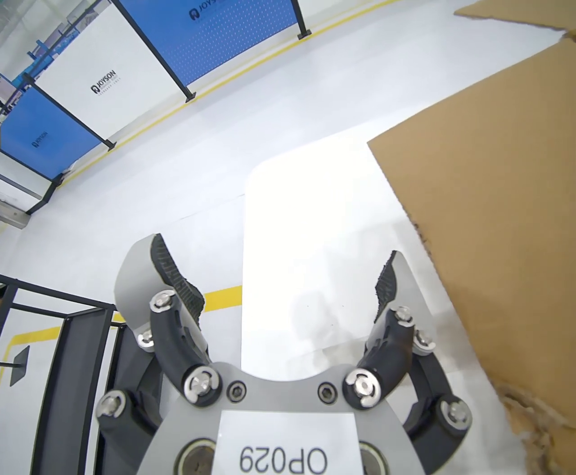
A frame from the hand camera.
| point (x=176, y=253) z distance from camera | 139.9 cm |
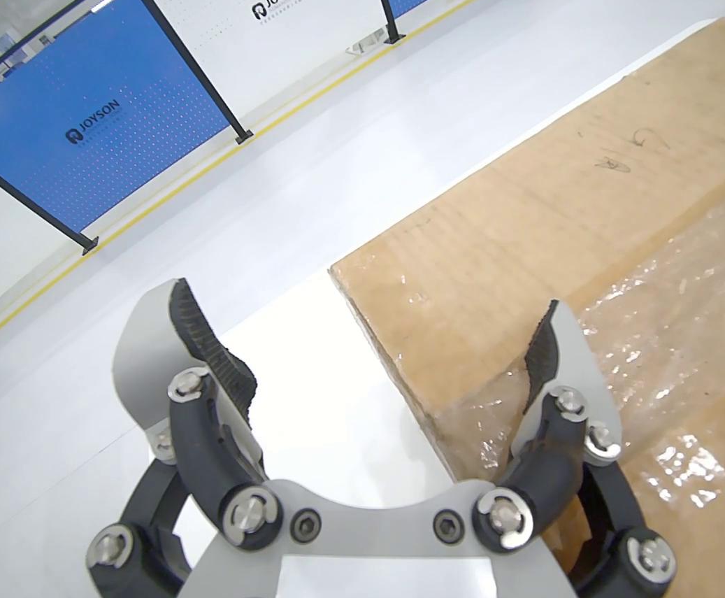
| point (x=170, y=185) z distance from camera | 257.2 cm |
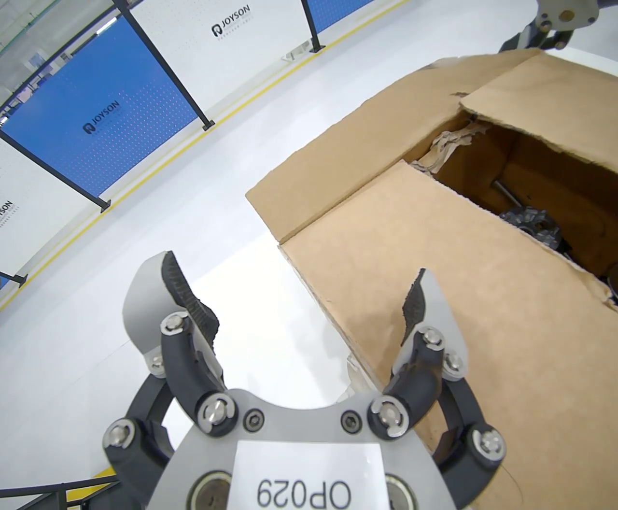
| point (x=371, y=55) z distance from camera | 196.1 cm |
